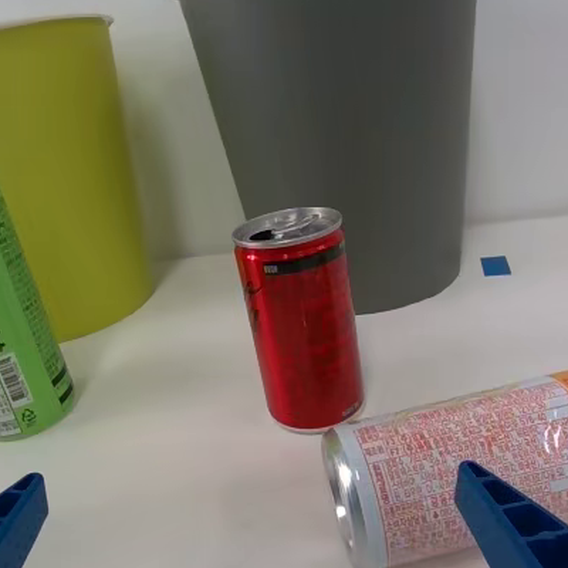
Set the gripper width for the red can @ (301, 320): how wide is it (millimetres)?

51 mm

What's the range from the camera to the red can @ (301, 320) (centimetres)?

25.7 cm

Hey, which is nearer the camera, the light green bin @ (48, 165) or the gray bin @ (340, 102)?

the gray bin

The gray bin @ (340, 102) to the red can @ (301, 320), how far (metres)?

0.153 m

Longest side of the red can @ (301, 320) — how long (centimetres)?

11.2 cm

